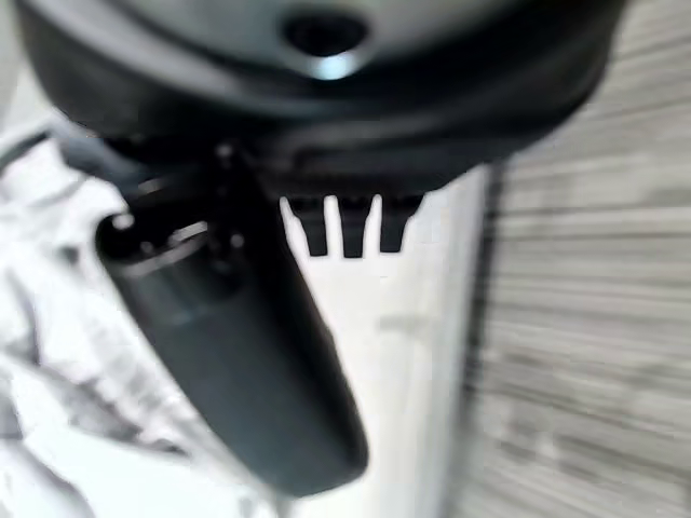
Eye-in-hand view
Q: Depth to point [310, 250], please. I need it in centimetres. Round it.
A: 14 cm
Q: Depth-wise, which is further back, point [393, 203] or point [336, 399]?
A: point [393, 203]
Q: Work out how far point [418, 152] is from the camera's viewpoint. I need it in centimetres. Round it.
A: 6 cm
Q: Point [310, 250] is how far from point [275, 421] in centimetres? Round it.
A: 9 cm
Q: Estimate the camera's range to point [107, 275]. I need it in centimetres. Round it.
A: 5 cm
